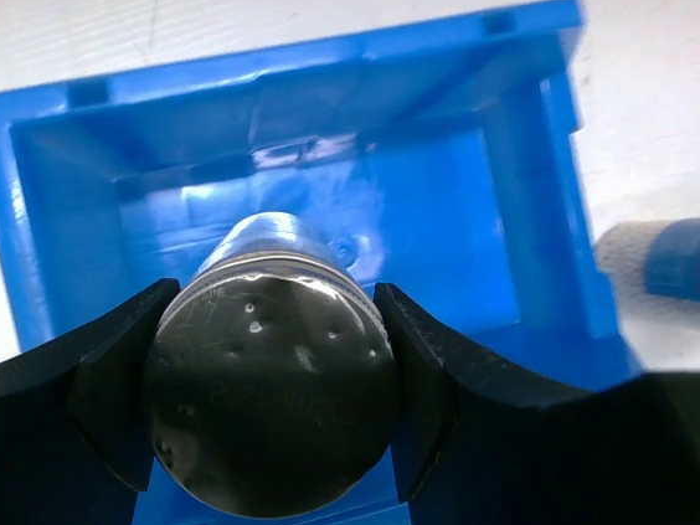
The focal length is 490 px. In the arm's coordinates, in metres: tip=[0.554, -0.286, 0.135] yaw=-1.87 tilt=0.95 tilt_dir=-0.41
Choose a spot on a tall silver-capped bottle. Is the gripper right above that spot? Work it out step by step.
Tall silver-capped bottle: at (268, 397)
Where the gripper would land: (275, 292)
Offset right in the picture ≈ -0.006 m
Offset up in the picture ≈ -0.020 m
Picture right, in the arm's axes = (cos(yaw), sin(yaw)) = (cos(-1.87), sin(-1.87)) = (-0.295, -0.956)
Picture up, in the arm's axes = (-sin(yaw), cos(yaw)) = (0.956, -0.295)
Move = offset right · picture right + offset up · picture up = -0.006 · (-0.295, -0.956) + (-0.020) · (0.956, -0.295) = (-0.017, 0.012) m
Target = tip + move = (0.554, -0.286) + (-0.017, 0.012) = (0.537, -0.274) m
Distance to move = √((-0.017)² + 0.012²) = 0.021 m
Lined up (within 0.02 m)? 0.021 ≥ 0.02, so no
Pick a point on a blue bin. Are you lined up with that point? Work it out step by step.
Blue bin: at (278, 53)
Where the gripper would land: (275, 292)
Offset right in the picture ≈ 0.001 m
Offset up in the picture ≈ 0.076 m
Picture right, in the arm's axes = (cos(yaw), sin(yaw)) = (cos(-1.87), sin(-1.87)) = (-0.295, -0.956)
Picture up, in the arm's axes = (-sin(yaw), cos(yaw)) = (0.956, -0.295)
Move = offset right · picture right + offset up · picture up = 0.001 · (-0.295, -0.956) + 0.076 · (0.956, -0.295) = (0.072, -0.023) m
Target = tip + move = (0.554, -0.286) + (0.072, -0.023) = (0.626, -0.309) m
Distance to move = √(0.072² + (-0.023)²) = 0.076 m
Lined up (within 0.02 m)? 0.076 ≥ 0.02, so no
